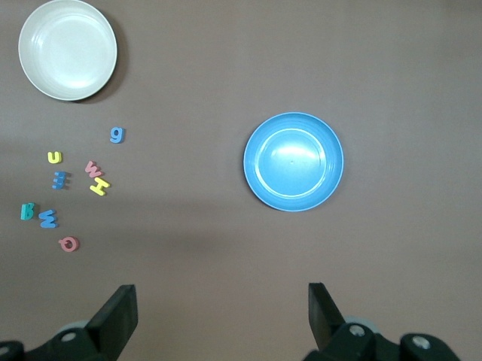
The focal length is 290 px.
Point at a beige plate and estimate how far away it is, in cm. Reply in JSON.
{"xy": [68, 50], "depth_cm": 59.3}
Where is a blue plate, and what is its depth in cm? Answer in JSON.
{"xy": [293, 162], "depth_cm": 59.7}
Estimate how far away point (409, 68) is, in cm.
58.4
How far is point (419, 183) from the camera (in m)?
0.595
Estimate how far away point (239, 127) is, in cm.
60.0
